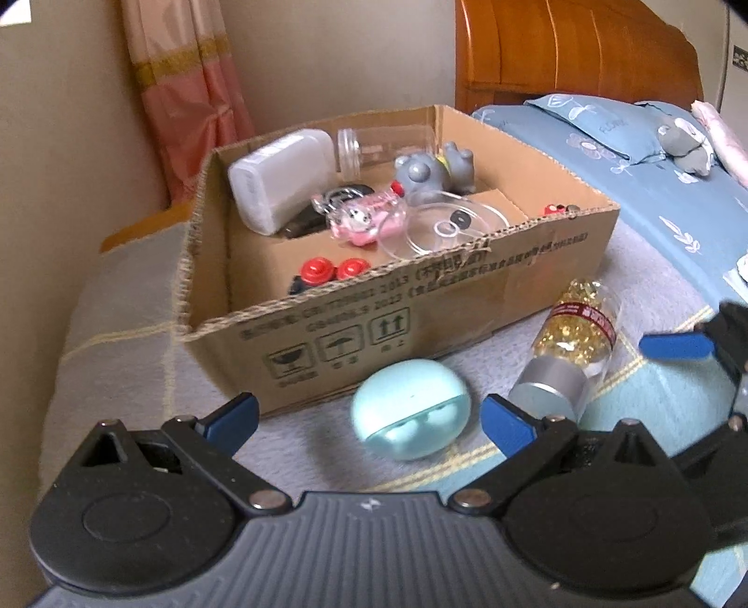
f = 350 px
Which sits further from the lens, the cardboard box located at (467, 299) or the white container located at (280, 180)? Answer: The white container
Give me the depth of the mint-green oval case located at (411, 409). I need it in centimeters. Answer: 15.9 centimeters
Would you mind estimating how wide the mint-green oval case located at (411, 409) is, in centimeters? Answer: 5.9 centimeters
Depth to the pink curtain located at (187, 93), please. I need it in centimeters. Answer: 56.8 centimeters
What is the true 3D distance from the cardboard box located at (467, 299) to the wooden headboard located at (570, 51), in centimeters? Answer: 131.2 centimeters
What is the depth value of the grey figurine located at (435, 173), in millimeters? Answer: 258 millimeters
